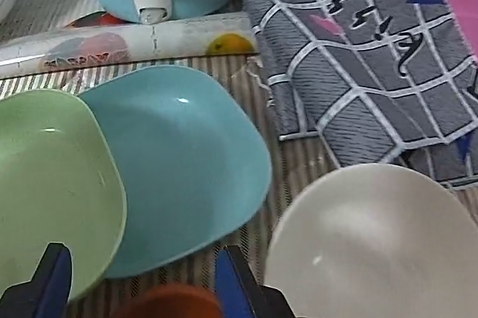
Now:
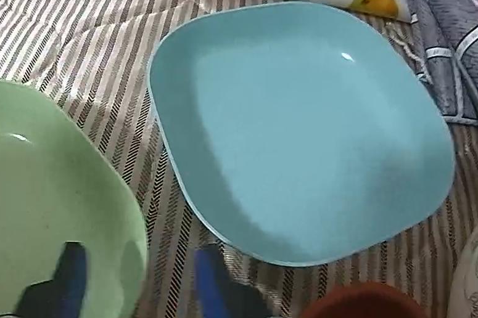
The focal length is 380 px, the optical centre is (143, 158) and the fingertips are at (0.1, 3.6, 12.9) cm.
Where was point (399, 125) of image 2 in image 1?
[229, 150]
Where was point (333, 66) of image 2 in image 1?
[178, 111]
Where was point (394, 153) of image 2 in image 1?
[225, 175]
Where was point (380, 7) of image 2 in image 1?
[233, 47]
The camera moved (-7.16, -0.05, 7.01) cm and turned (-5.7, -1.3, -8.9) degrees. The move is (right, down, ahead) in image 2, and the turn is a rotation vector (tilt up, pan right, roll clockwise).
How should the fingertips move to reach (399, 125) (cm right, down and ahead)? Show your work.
Same point in image 1: (229, 150)
Lens distortion: too large to triangulate
Depth ≈ 16.8 cm
Right of the camera ≈ 13.6 cm
Down from the camera ≈ -1.7 cm
From the fingertips = (right, down, depth) - fingertips = (13.6, -1.7, 16.8) - (0.1, 3.6, 12.9) = (13.5, -5.3, 3.9) cm
Would the fingertips close on that exact spot? no
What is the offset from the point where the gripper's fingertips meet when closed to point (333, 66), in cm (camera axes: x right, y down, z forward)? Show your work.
Same point in image 1: (178, 111)
Lens distortion: too large to triangulate
Depth ≈ 19.5 cm
Right of the camera ≈ 10.9 cm
Down from the camera ≈ -5.3 cm
From the fingertips = (right, down, depth) - fingertips = (10.9, -5.3, 19.5) - (0.1, 3.6, 12.9) = (10.8, -8.9, 6.6) cm
Would the fingertips close on that exact spot? no
